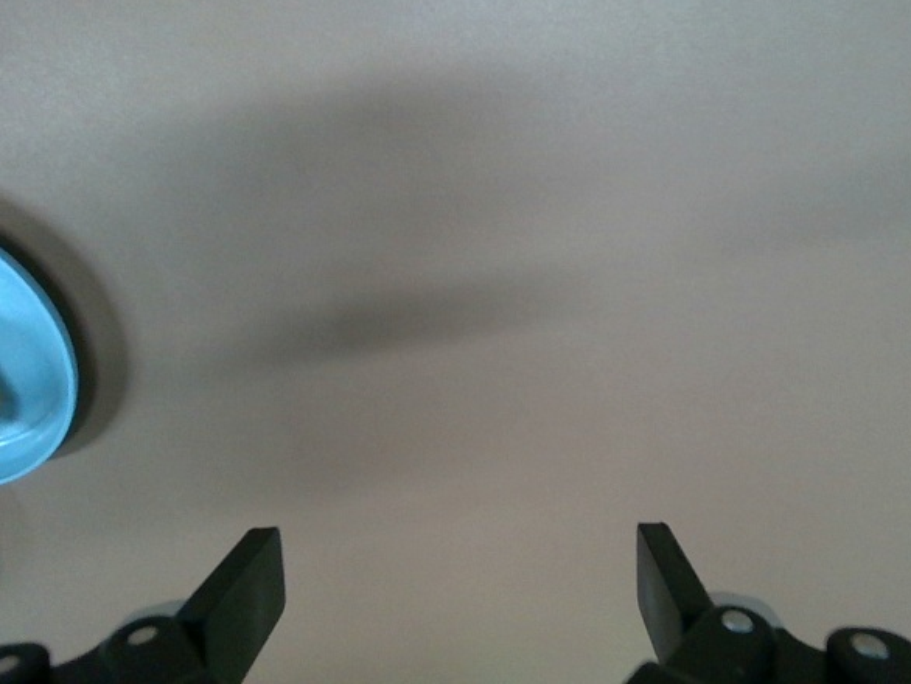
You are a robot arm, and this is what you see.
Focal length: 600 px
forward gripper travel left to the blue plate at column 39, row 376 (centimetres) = 21.4
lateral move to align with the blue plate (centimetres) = left: 27.8
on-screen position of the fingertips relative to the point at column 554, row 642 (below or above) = above
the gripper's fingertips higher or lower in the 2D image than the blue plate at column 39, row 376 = lower
